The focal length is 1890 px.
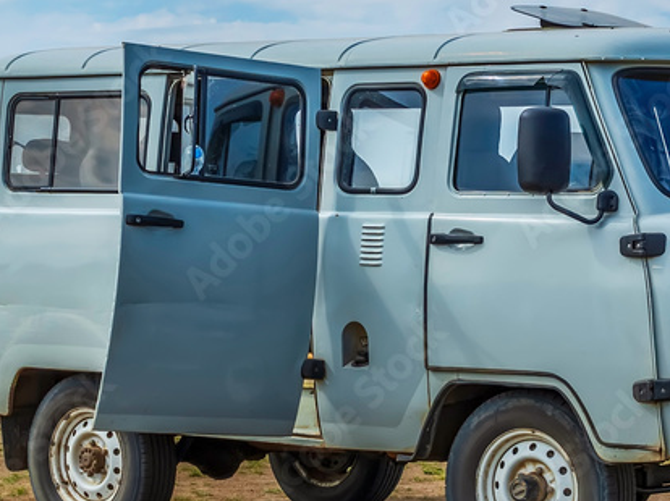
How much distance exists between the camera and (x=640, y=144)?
9.60 m

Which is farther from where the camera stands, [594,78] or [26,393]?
[26,393]

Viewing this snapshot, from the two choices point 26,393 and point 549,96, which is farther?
point 26,393

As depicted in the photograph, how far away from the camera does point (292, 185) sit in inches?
425

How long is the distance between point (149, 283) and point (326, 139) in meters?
1.41

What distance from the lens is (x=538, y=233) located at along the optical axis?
9.78 m

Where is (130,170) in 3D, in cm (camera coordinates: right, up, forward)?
(-108, 42, 1010)

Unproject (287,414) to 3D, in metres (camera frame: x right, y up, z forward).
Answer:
(-0.27, -0.93, 10.73)

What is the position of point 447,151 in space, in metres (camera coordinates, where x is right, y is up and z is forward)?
(0.61, 0.54, 10.32)

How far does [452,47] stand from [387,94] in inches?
19.0

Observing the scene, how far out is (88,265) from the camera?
11.4 metres

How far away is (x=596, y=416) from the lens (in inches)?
375

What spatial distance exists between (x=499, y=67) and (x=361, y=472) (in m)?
3.80

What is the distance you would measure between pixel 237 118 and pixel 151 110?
1.66 ft

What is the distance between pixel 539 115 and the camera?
9483mm

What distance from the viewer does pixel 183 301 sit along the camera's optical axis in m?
10.4

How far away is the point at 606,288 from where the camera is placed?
9.48 meters

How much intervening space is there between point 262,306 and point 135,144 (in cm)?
121

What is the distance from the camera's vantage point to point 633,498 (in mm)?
9665

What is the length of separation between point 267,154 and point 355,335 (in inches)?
44.9

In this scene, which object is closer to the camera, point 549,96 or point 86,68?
point 549,96
